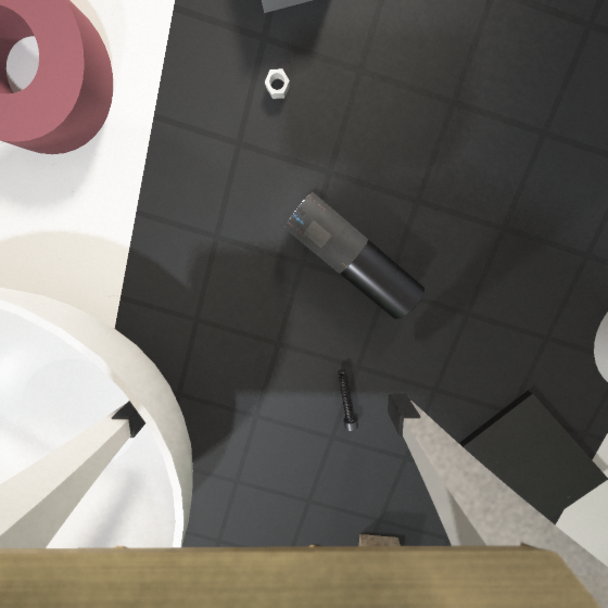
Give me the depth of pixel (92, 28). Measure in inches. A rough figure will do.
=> 5 inches
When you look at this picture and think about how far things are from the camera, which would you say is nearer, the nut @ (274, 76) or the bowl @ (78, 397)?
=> the nut
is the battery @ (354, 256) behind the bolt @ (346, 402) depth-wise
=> no
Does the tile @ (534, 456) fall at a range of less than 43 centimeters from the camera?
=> yes
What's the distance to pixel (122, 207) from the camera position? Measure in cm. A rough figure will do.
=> 15 centimeters
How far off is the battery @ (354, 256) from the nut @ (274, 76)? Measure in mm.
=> 90 millimeters
